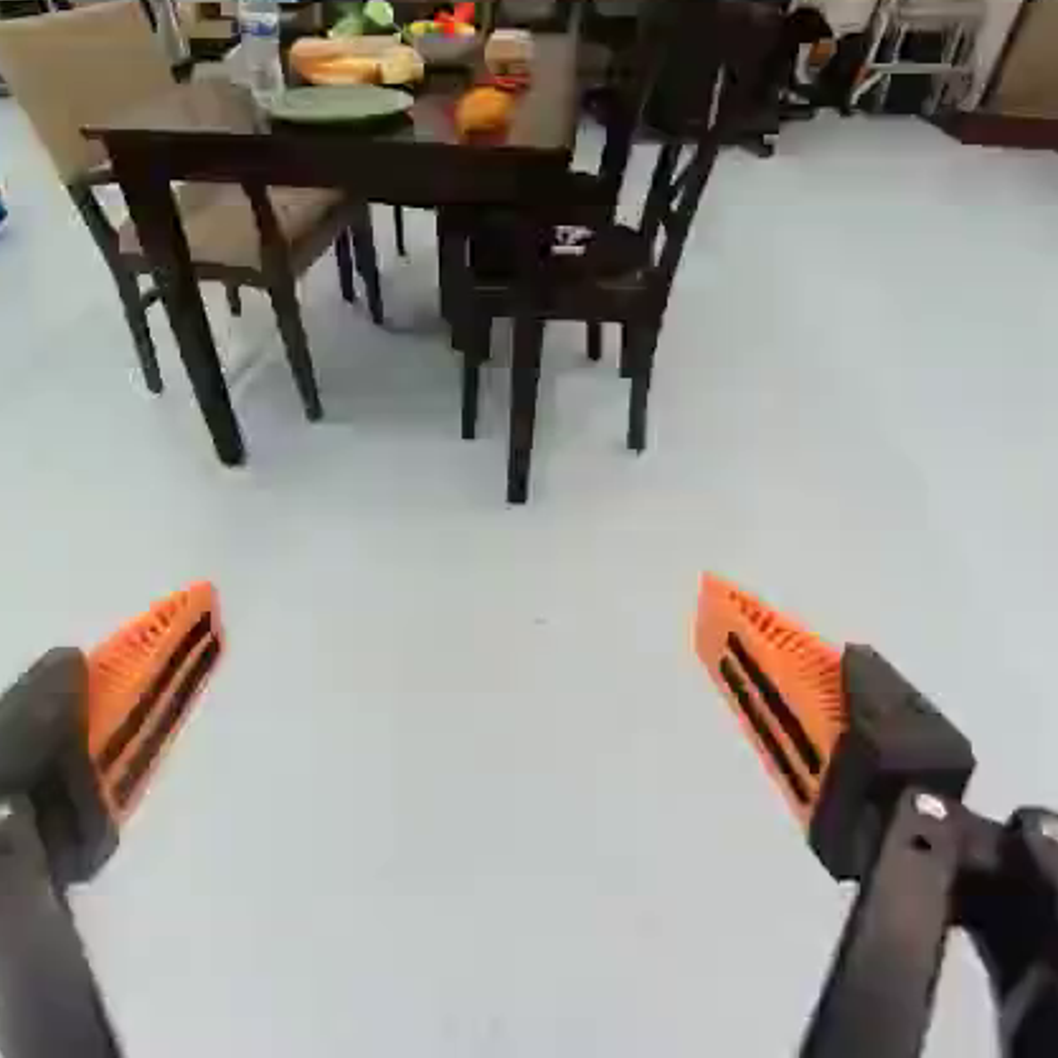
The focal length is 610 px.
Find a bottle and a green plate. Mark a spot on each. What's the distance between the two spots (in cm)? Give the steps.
Bottle: pixel (257, 3), depth: about 96.5 cm
Green plate: pixel (308, 105), depth: about 97.5 cm
Difference in the image plane: about 18.4 cm
Depth difference = 97.5 - 96.5 = 1.0 cm
Distance = sqrt(difference in the image plane^2 + depth difference^2) = sqrt(18.4^2 + 1.0^2) = 18.4 cm
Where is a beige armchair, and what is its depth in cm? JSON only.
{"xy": [74, 67], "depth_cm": 118.2}
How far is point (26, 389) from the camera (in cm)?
164.9
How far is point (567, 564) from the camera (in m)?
1.206
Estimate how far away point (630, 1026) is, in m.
0.705
